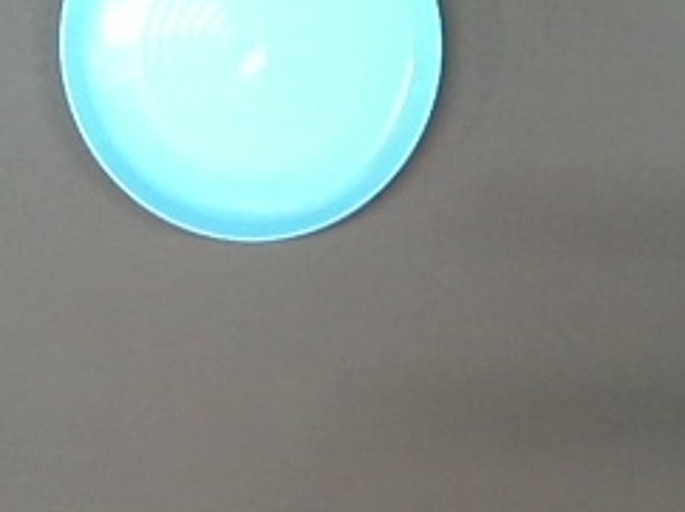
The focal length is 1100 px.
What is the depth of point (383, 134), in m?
0.546
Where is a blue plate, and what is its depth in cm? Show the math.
Position in the image: (250, 24)
Edges: (60, 43), (440, 43)
Size in pixels = 440 - 60 = 380 px
True size ~ 18.5 cm
Distance from the camera = focal length * true size / size in pixels = 1100 * 18.5 / 380 = 53.6 cm
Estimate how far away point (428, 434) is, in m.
0.591
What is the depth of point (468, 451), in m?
0.593
